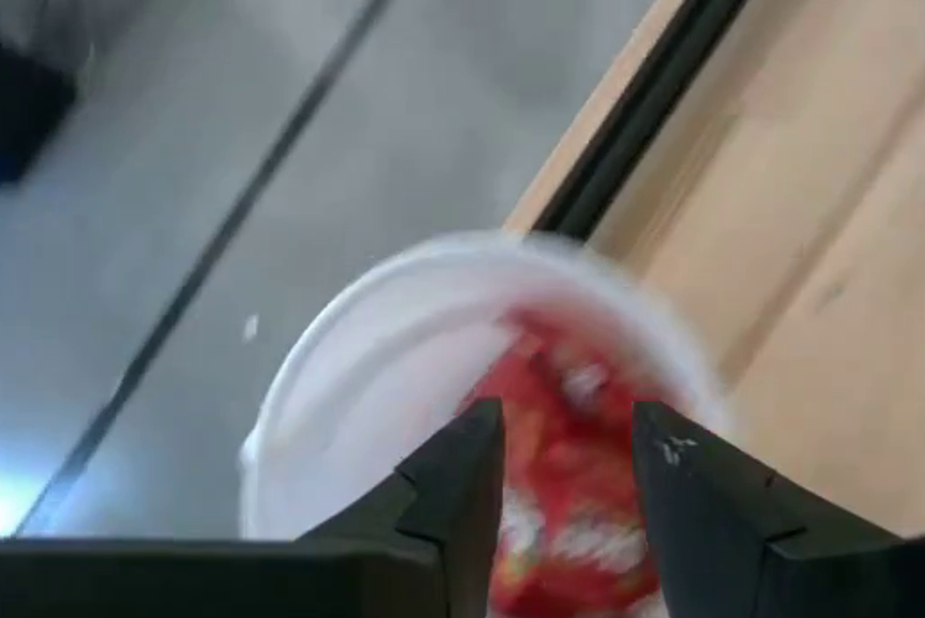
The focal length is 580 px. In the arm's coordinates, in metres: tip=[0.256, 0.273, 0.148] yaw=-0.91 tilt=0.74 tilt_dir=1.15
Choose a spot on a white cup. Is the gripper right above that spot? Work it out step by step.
White cup: pixel (347, 387)
Where the gripper would land: (691, 468)
Error right in the image ≈ -0.103 m
Error up in the image ≈ 0.026 m
Image right, in the arm's axes = (cos(yaw), sin(yaw)) = (cos(-0.91), sin(-0.91)) = (0.614, -0.790)
Image up, in the arm's axes = (-sin(yaw), cos(yaw)) = (0.790, 0.614)
Move = error right × image right + error up × image up = -0.103 × (0.614, -0.790) + 0.026 × (0.790, 0.614) = (-0.043, 0.097) m
New position = tip + move = (0.256, 0.273) + (-0.043, 0.097) = (0.213, 0.370) m
Distance to move = √((-0.043)² + 0.097²) = 0.106 m
Lined up (within 0.02 m)? 0.106 ≥ 0.02, so no
